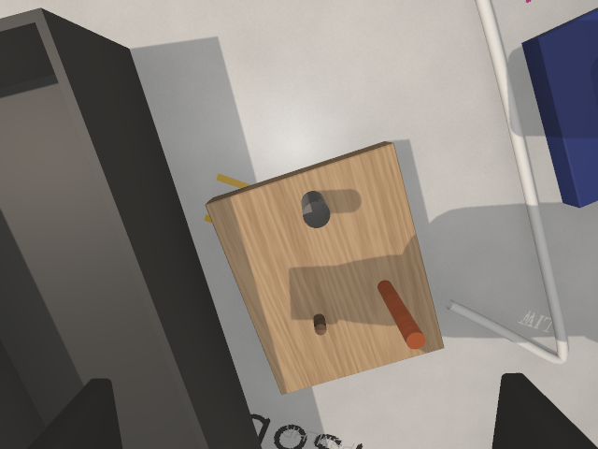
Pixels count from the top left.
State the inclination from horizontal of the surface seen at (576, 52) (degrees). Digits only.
0
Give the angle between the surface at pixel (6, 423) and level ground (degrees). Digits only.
90
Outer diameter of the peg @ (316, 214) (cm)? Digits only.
1.0
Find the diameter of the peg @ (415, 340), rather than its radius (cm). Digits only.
0.6
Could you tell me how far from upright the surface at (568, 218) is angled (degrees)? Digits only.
90
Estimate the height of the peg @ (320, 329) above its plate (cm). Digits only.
0.9
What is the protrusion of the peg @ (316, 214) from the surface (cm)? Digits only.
2.1
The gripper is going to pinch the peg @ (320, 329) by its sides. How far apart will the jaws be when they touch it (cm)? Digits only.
0.5
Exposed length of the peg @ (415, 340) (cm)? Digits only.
4.1
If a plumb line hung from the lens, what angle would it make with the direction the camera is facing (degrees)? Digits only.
16
